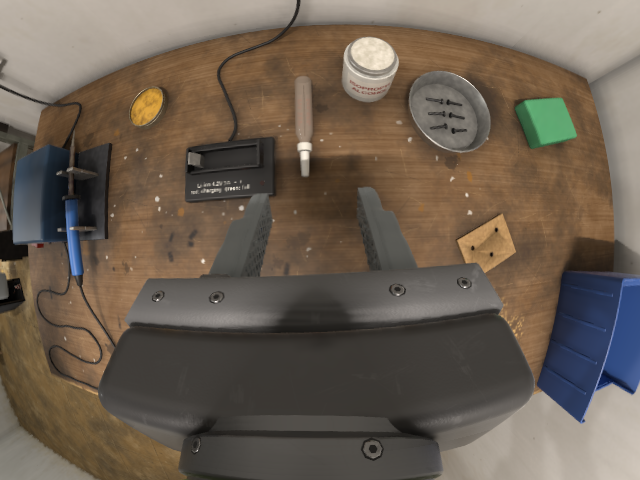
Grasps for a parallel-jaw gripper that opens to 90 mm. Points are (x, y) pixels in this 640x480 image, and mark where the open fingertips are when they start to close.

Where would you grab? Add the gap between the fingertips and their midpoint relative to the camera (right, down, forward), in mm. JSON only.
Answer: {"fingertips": [[532, 96], [553, 152]], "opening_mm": 82, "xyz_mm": [300, -156, 257]}

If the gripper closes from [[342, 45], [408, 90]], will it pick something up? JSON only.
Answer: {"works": true}

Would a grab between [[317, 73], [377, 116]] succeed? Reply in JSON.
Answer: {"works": false, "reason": "slips"}

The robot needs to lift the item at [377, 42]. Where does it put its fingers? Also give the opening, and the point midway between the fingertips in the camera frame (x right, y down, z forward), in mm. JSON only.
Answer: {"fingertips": [[333, 63], [403, 81]], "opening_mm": 76, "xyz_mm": [50, -174, 243]}

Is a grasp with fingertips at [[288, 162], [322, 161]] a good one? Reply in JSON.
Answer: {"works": true}

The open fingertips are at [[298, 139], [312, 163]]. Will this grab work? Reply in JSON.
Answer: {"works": false, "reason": "finger_hits_object"}

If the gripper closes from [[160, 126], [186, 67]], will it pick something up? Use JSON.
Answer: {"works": false, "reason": "slips"}

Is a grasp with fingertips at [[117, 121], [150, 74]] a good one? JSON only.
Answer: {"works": false, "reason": "misses"}

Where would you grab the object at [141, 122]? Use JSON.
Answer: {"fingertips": [[133, 134], [168, 84]]}

